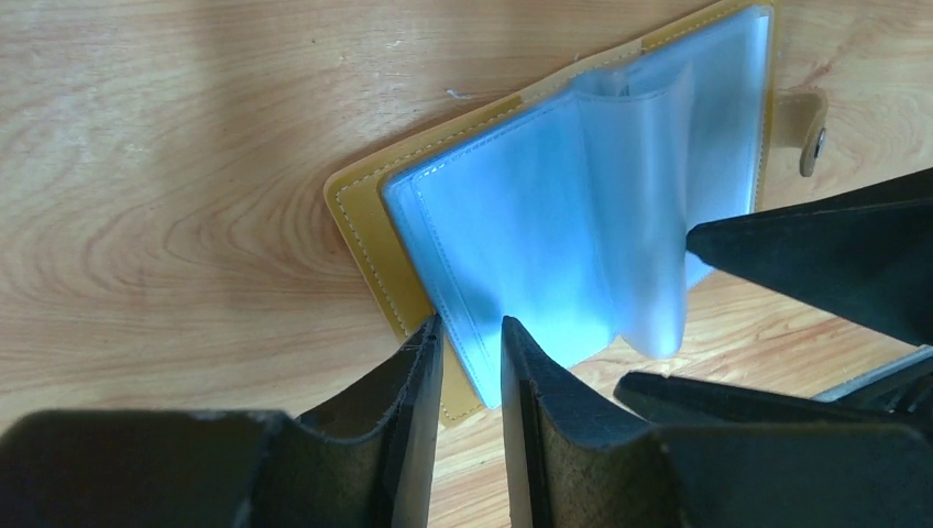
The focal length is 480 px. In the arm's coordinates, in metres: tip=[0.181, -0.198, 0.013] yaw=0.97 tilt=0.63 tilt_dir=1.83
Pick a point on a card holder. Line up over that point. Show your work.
Card holder: at (519, 215)
Where the gripper would land: (470, 324)
Gap right in the image ≈ 0.015 m
Gap up in the image ≈ 0.035 m
Image right, in the arm's axes = (cos(yaw), sin(yaw)) = (cos(0.97), sin(0.97)) = (0.565, 0.825)
Image up, in the arm's axes = (-sin(yaw), cos(yaw)) = (-0.825, 0.565)
Move = gap right × image right + gap up × image up = 0.015 × (0.565, 0.825) + 0.035 × (-0.825, 0.565) = (-0.020, 0.032) m
Target = tip + move = (0.181, -0.198) + (-0.020, 0.032) = (0.161, -0.166) m
Distance to move = √((-0.020)² + 0.032²) = 0.038 m
Lined up already (within 0.02 m)? 0.038 ≥ 0.02, so no
